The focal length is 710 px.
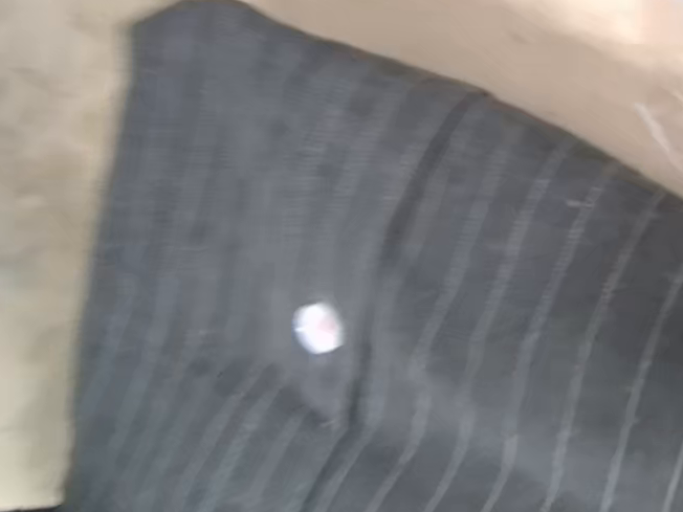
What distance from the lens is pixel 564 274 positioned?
0.142m

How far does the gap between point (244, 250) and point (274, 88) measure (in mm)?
42

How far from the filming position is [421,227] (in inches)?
6.41

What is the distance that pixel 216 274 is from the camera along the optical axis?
21.7 cm

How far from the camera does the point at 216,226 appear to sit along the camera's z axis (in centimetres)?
21.1

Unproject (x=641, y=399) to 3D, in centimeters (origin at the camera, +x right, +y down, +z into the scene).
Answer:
(5.8, 2.6, 12.9)

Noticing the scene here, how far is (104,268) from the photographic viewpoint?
262mm

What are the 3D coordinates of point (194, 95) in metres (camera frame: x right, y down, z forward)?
(-0.038, -0.043, 0.214)

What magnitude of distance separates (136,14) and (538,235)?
227mm

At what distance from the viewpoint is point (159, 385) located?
0.802ft

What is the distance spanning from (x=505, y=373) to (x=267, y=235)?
0.077 m

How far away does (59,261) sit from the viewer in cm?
33.8

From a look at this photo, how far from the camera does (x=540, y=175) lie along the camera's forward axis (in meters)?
0.149

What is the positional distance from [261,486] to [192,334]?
0.176ft

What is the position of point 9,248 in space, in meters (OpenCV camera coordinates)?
(-0.137, -0.005, 0.363)

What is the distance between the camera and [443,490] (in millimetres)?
166

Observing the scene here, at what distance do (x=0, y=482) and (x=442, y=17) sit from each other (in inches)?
10.44

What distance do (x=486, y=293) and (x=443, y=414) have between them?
0.029 meters
